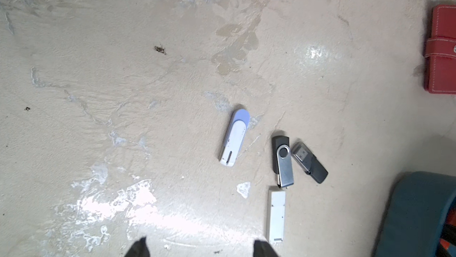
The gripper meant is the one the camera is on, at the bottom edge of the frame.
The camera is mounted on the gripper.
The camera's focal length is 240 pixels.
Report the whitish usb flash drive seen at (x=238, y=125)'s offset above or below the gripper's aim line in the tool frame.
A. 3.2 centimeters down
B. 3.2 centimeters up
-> A. 3.2 centimeters down
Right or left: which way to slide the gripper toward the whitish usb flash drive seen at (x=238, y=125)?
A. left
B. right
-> B. right
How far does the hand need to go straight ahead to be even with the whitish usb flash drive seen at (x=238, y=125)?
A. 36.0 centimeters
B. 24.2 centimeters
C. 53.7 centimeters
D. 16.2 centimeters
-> D. 16.2 centimeters
